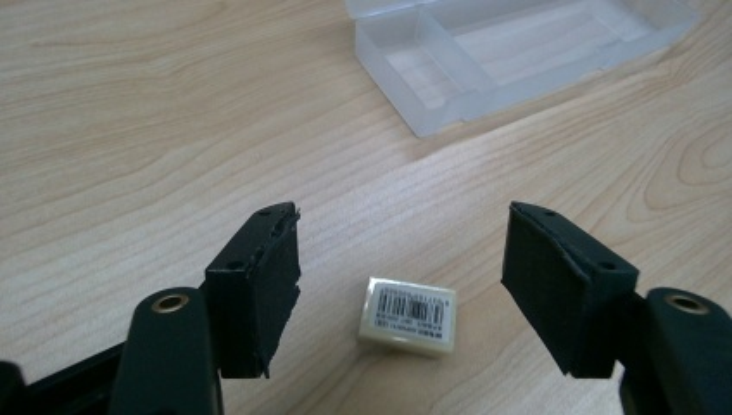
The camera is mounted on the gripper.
<question>What's the physical length of the small cream eraser (cm)? Number only.</question>
<answer>3.2</answer>
<question>What would you say the width of the small cream eraser is (cm)? Number only.</question>
<answer>2.1</answer>
<question>Tell me the distance from the viewpoint to the small cream eraser. Give it in cm. Number only.</question>
<answer>12.7</answer>
